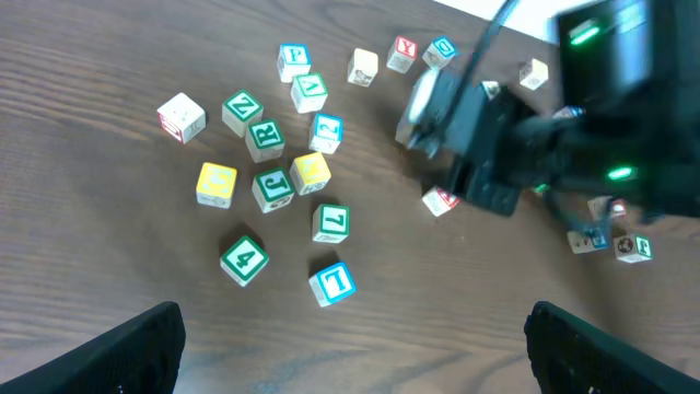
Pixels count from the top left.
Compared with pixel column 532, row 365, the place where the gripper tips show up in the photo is higher.
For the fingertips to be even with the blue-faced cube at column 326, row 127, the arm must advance 31 cm.
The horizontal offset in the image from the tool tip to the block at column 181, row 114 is 16 cm to the left.
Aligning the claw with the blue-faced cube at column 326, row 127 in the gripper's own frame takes 3 cm to the left and 3 cm down.
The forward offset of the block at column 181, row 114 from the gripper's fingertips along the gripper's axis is 26 cm.
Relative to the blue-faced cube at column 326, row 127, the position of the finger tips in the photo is lower.
